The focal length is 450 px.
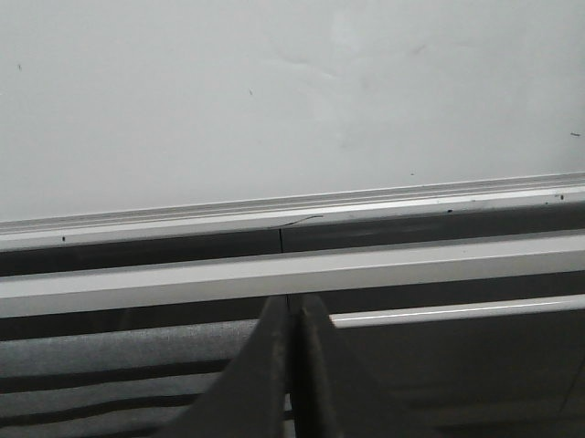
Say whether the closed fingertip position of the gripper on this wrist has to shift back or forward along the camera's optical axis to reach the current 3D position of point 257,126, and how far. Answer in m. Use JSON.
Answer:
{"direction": "forward", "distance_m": 0.107}

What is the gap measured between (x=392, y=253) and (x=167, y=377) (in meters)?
0.194

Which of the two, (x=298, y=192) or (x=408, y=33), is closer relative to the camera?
(x=408, y=33)

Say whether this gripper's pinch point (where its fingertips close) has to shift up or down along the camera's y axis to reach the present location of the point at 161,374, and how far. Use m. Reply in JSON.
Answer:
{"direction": "down", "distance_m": 0.097}

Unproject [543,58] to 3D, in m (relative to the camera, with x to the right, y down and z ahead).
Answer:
(0.115, -0.066, 0.210)

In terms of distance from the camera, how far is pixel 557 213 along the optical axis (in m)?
0.268

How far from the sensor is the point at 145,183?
241 mm

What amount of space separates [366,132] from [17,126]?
0.556ft

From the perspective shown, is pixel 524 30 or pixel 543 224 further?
pixel 543 224

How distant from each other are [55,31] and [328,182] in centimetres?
14.6

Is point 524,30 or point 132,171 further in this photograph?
point 132,171

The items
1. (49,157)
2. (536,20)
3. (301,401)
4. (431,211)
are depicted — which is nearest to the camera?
(301,401)

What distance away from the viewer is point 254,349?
0.084 metres

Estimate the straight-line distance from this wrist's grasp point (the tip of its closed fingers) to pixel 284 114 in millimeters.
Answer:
129

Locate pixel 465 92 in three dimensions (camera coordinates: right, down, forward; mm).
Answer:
(83, -52, 218)

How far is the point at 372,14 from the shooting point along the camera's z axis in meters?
0.195

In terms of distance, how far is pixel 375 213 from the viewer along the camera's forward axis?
0.846 feet

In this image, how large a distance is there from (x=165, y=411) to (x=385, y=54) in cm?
32.2

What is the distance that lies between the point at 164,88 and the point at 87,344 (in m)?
0.205

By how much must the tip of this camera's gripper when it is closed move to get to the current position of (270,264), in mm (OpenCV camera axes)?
(-14, 7, 171)

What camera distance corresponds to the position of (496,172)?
0.248 metres

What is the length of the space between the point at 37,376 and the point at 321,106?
0.949 ft

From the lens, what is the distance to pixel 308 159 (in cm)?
23.6

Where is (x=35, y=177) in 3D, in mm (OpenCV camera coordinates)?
(-133, -12, 235)

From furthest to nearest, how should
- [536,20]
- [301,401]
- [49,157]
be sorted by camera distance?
1. [49,157]
2. [536,20]
3. [301,401]

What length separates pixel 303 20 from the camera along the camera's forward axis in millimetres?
196

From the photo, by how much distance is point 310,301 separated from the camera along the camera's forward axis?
106 millimetres
